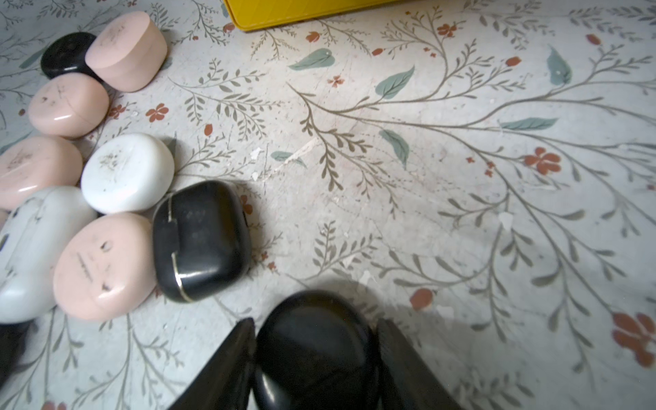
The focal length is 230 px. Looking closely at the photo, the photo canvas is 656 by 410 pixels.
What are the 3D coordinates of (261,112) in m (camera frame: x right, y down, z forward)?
(-0.039, -0.057, 0.159)

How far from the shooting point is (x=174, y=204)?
0.372ft

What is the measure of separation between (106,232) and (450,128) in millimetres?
192

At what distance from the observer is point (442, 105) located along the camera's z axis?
0.466 ft

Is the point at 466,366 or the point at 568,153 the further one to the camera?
the point at 568,153

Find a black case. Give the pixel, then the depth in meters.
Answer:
(312,358), 0.078 meters

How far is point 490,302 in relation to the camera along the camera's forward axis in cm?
10.1

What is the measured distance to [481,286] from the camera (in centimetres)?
10.4

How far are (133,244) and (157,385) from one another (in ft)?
0.20

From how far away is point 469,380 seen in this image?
9.2 centimetres

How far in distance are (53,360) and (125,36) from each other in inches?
7.61

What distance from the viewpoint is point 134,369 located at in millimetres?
109

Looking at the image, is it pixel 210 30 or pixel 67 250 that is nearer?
pixel 67 250

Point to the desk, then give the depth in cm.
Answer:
(461, 199), 11.9 cm

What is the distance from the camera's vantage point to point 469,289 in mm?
104

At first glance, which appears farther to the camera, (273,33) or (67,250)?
(273,33)

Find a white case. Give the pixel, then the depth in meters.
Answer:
(127, 172), 0.127 meters

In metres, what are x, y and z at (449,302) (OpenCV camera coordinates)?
(0.059, 0.043, 0.103)

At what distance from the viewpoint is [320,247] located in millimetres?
120

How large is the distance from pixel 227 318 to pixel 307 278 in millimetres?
43

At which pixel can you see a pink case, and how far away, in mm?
(102, 266), 108 mm
